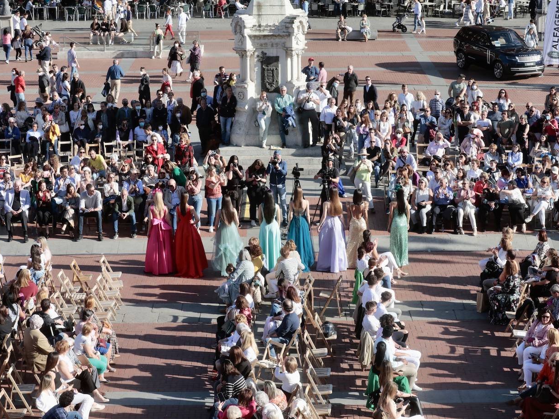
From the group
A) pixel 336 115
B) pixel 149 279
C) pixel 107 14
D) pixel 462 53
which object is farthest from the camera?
pixel 107 14

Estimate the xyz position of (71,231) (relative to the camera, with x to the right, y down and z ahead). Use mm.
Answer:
(-4439, 473, 19752)

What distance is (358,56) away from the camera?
3796 centimetres

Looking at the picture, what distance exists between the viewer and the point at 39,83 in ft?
92.3

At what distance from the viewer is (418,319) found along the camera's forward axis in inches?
621

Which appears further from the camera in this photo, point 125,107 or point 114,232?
point 125,107

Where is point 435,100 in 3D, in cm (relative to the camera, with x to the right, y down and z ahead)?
(427, -298, 2540)

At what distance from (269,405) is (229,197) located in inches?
253

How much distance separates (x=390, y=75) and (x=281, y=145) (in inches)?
465

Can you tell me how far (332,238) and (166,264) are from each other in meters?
3.19

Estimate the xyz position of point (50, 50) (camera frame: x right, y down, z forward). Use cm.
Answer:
(-851, -590, 3438)

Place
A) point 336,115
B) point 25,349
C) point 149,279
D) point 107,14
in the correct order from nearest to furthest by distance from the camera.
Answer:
point 25,349 < point 149,279 < point 336,115 < point 107,14

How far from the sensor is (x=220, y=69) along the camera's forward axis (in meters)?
26.3

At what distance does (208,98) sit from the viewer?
978 inches

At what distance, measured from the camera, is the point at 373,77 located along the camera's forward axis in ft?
111

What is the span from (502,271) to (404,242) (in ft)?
7.77

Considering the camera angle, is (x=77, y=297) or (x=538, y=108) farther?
(x=538, y=108)

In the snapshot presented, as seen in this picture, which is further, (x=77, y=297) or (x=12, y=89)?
(x=12, y=89)

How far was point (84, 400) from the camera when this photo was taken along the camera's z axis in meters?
12.2

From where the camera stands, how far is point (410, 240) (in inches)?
759

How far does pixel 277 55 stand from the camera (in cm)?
2323

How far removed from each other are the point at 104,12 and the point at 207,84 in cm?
1215

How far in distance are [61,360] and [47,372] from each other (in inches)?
11.9
